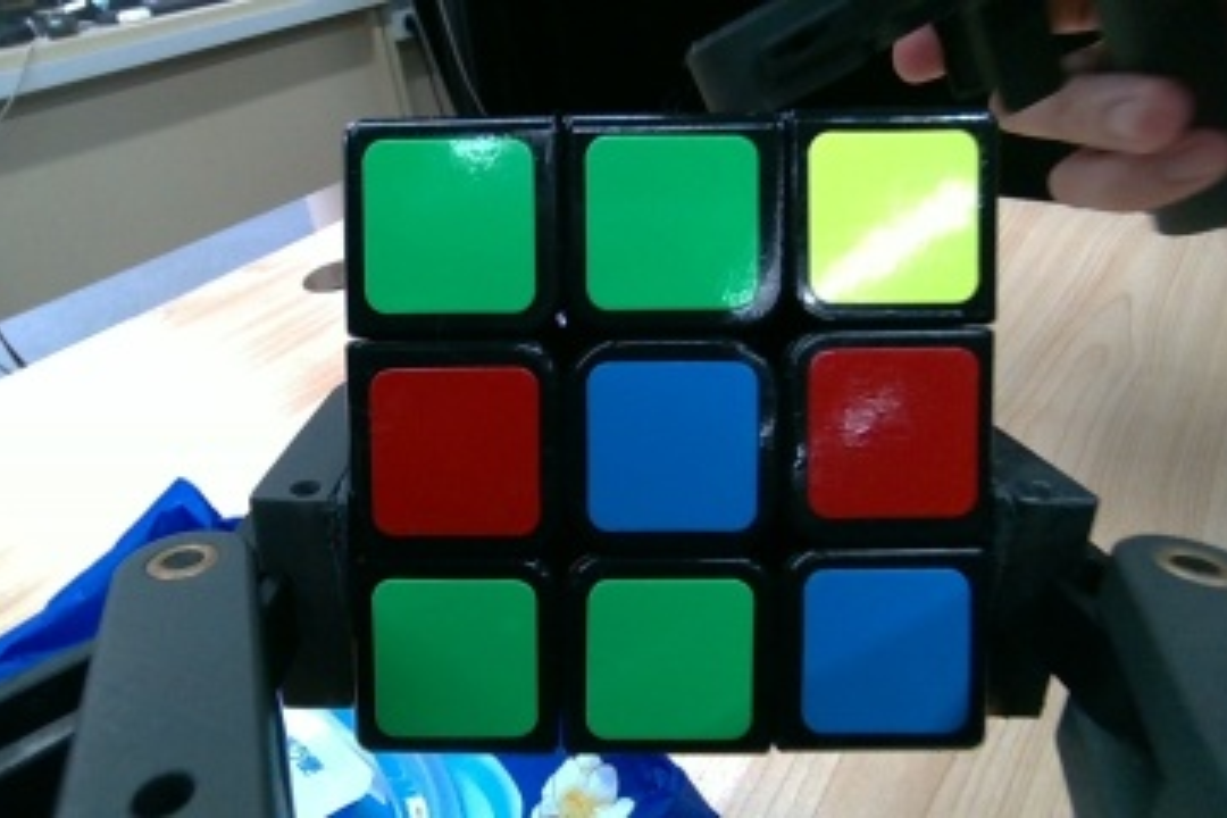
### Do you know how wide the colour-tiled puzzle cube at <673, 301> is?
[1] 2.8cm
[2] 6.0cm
[2]

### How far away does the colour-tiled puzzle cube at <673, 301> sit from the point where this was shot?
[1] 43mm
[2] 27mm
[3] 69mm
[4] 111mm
[3]

